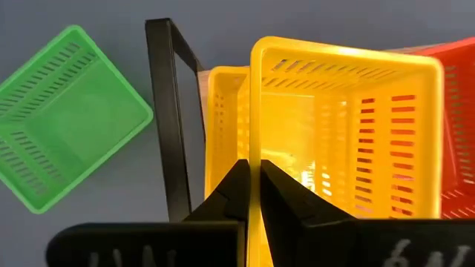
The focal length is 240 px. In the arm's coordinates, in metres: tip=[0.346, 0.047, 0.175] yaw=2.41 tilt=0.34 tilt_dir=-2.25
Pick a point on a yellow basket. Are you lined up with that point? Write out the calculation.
Yellow basket: pixel (345, 118)
Going straight down, the gripper lands at: (248, 147)
Offset right in the picture ~ 0.065 m
Offset up in the picture ~ 0.028 m
Picture right, in the arm's axes = (cos(yaw), sin(yaw)) = (cos(2.41), sin(2.41)) = (-0.744, 0.668)
Picture up, in the arm's axes = (-sin(yaw), cos(yaw)) = (-0.668, -0.744)
Move = offset right * picture right + offset up * picture up = 0.065 * (-0.744, 0.668) + 0.028 * (-0.668, -0.744) = (-0.067, 0.023) m
Target = tip + move = (0.346, 0.047) + (-0.067, 0.023) = (0.279, 0.070) m
Length of the move = sqrt((-0.067)**2 + 0.023**2) = 0.071 m
Lined up (within 0.02 m)? 0.071 >= 0.02, so no
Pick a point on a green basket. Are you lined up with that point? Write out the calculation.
Green basket: pixel (75, 111)
Going straight down, the gripper lands at: (248, 147)
Offset right in the picture ~ -0.200 m
Offset up in the picture ~ 0.041 m
Picture right, in the arm's axes = (cos(yaw), sin(yaw)) = (cos(2.41), sin(2.41)) = (-0.744, 0.668)
Picture up, in the arm's axes = (-sin(yaw), cos(yaw)) = (-0.668, -0.744)
Move = offset right * picture right + offset up * picture up = -0.200 * (-0.744, 0.668) + 0.041 * (-0.668, -0.744) = (0.121, -0.164) m
Target = tip + move = (0.346, 0.047) + (0.121, -0.164) = (0.467, -0.117) m
Length of the move = sqrt(0.121**2 + (-0.164)**2) = 0.204 m
Lined up (within 0.02 m)? 0.204 >= 0.02, so no
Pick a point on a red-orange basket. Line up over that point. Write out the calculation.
Red-orange basket: pixel (454, 54)
Going straight down, the gripper lands at: (248, 147)
Offset right in the picture ~ 0.170 m
Offset up in the picture ~ 0.084 m
Picture right, in the arm's axes = (cos(yaw), sin(yaw)) = (cos(2.41), sin(2.41)) = (-0.744, 0.668)
Picture up, in the arm's axes = (-sin(yaw), cos(yaw)) = (-0.668, -0.744)
Move = offset right * picture right + offset up * picture up = 0.170 * (-0.744, 0.668) + 0.084 * (-0.668, -0.744) = (-0.183, 0.051) m
Target = tip + move = (0.346, 0.047) + (-0.183, 0.051) = (0.163, 0.098) m
Length of the move = sqrt((-0.183)**2 + 0.051**2) = 0.190 m
Lined up to begin with (within 0.02 m)? 0.190 >= 0.02, so no
